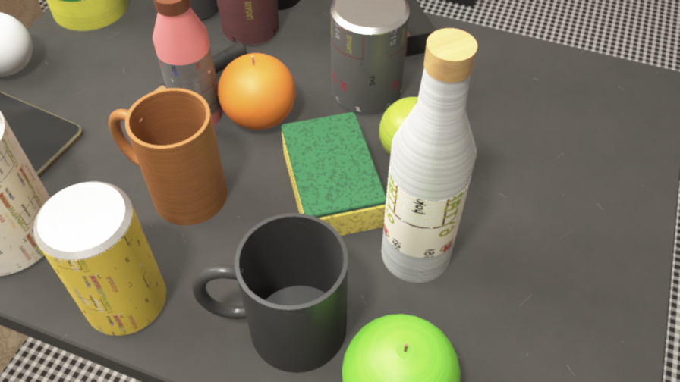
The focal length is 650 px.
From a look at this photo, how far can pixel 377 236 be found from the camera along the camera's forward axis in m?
0.582

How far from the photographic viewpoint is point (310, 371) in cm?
50.5

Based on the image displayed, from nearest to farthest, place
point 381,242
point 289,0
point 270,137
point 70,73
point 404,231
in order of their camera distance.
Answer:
point 404,231
point 381,242
point 270,137
point 70,73
point 289,0

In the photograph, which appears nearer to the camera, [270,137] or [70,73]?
[270,137]

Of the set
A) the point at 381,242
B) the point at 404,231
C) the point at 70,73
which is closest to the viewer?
the point at 404,231

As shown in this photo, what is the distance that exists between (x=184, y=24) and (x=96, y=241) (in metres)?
0.227

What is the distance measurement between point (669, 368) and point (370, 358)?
1.288 m

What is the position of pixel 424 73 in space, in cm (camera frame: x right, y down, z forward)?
(5.2, -7.3, 40.5)

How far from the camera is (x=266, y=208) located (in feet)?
1.974

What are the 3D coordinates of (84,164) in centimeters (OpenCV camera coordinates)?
(-24.8, -2.5, 63.3)

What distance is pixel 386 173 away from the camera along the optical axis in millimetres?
627

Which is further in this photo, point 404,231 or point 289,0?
point 289,0

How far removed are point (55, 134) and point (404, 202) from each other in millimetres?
376

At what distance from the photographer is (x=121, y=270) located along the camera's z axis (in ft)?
1.500

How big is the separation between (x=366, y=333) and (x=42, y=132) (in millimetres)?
402

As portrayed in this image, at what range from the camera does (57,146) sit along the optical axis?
63.7cm

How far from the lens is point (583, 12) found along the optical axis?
2258 millimetres

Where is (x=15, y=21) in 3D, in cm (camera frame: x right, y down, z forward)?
(-33.9, -17.7, 68.3)

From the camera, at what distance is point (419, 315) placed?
535 millimetres

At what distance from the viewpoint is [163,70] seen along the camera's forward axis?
0.607 metres

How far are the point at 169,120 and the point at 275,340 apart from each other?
8.87 inches

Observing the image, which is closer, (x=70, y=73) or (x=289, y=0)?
(x=70, y=73)

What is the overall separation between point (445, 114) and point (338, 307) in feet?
0.501
